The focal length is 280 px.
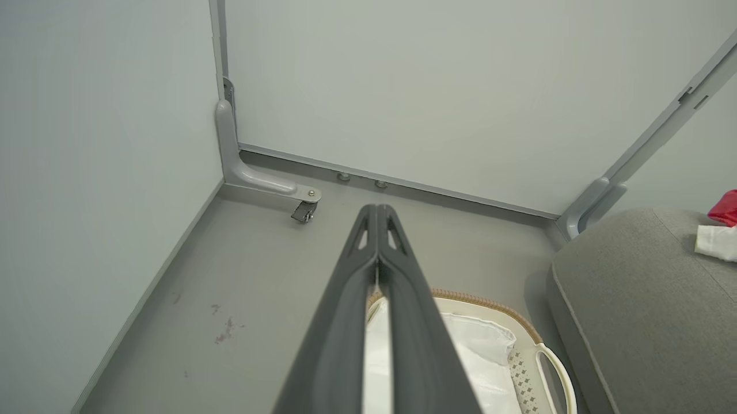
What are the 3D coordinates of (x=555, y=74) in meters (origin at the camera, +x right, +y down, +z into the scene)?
(0.391, -0.258, 0.577)

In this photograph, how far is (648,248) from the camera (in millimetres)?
444

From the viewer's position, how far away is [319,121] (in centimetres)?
66.2

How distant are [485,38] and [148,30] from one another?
0.54 m

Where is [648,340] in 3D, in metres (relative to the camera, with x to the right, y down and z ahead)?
(0.420, 0.218, 0.396)

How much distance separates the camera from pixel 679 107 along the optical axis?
0.62 m

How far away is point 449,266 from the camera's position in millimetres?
699

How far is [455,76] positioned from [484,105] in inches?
3.89

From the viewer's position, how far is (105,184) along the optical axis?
288mm

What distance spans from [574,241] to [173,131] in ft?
2.53

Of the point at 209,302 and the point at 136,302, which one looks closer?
the point at 136,302

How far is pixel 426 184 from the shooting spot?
782 mm

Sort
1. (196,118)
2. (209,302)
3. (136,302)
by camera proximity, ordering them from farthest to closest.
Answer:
1. (209,302)
2. (196,118)
3. (136,302)

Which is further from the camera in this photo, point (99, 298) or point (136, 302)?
point (136, 302)

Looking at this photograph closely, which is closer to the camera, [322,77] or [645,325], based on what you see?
[645,325]

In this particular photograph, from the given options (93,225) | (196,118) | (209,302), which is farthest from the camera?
(209,302)

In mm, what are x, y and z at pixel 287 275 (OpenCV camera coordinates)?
(-172, 163, 575)

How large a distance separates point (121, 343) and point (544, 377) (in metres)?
0.66

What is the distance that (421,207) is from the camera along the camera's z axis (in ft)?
2.73

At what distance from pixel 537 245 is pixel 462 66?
1.930 feet

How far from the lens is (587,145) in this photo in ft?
2.26

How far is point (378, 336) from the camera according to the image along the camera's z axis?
17.25 inches

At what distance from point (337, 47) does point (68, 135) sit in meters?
0.45
